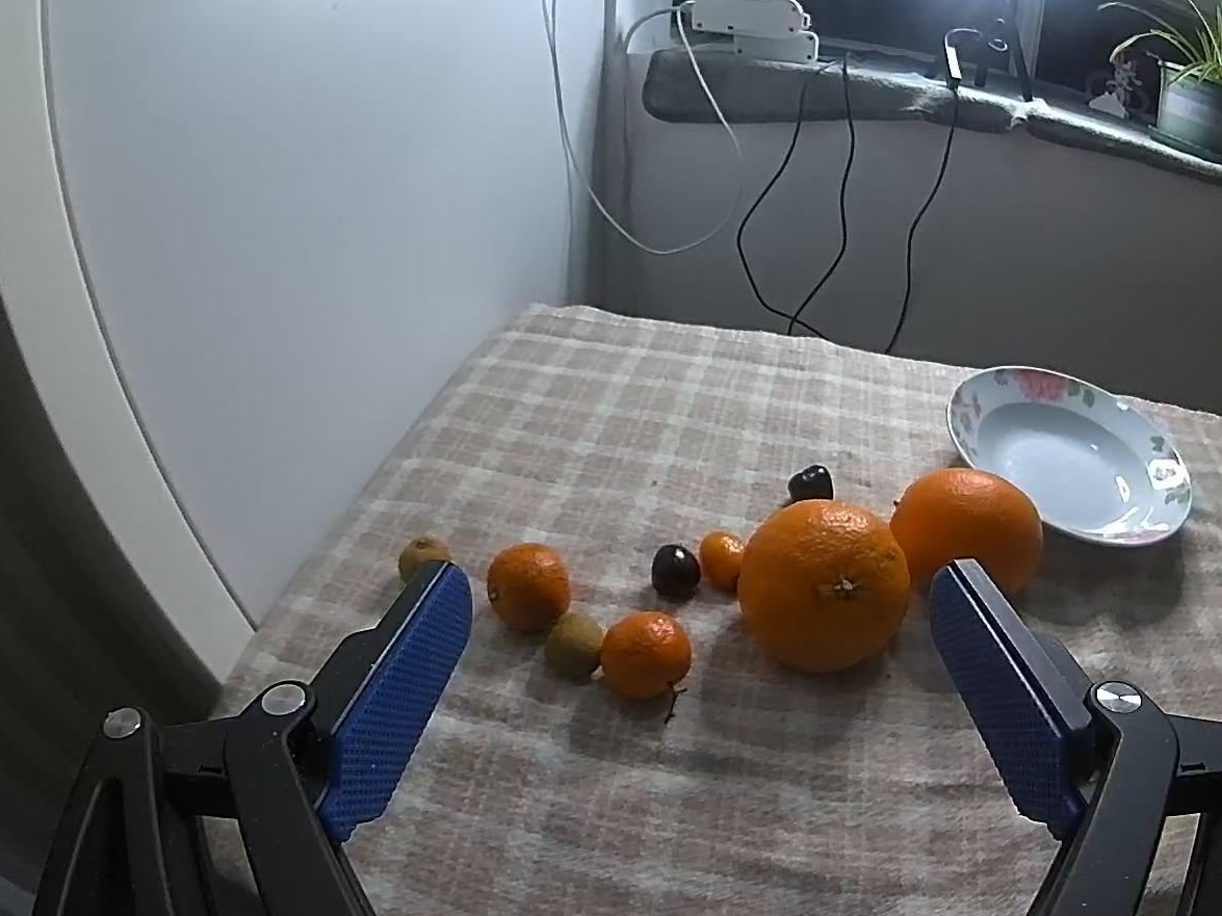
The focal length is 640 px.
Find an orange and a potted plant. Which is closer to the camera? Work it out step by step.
Orange: pixel (825, 574), depth ~ 24.3 cm
Potted plant: pixel (1212, 100), depth ~ 56.4 cm
Depths: 24.3 < 56.4
Answer: orange
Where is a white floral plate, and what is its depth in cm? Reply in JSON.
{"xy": [1102, 476], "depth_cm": 36.9}
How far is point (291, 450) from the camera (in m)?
0.29
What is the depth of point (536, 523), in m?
0.33
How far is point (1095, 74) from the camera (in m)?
1.11
